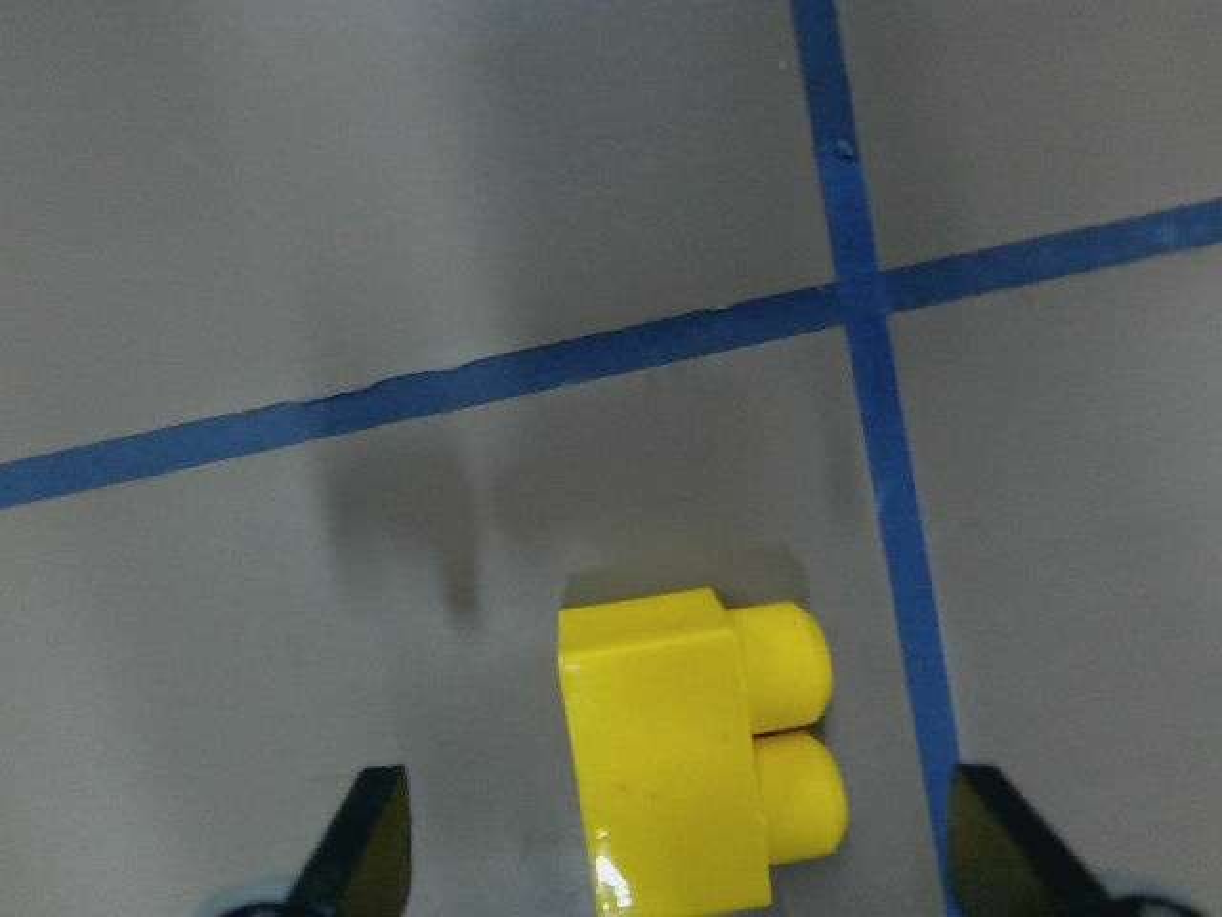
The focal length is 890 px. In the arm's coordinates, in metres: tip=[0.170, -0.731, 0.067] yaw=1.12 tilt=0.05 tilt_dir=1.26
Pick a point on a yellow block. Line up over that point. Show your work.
Yellow block: at (673, 682)
Going straight down, the gripper lands at: (670, 725)
Error right in the image ≈ 0.001 m
Error up in the image ≈ 0.009 m
Image right, in the arm's axes = (cos(yaw), sin(yaw)) = (cos(1.12), sin(1.12)) = (0.436, 0.900)
Image up, in the arm's axes = (-sin(yaw), cos(yaw)) = (-0.900, 0.436)
Move = error right · image right + error up · image up = 0.001 · (0.436, 0.900) + 0.009 · (-0.900, 0.436) = (-0.008, 0.005) m
Target = tip + move = (0.170, -0.731) + (-0.008, 0.005) = (0.162, -0.726) m
Length of the move = √((-0.008)² + 0.005²) = 0.009 m
Lined up already (within 0.02 m)? 0.009 < 0.02, so yes
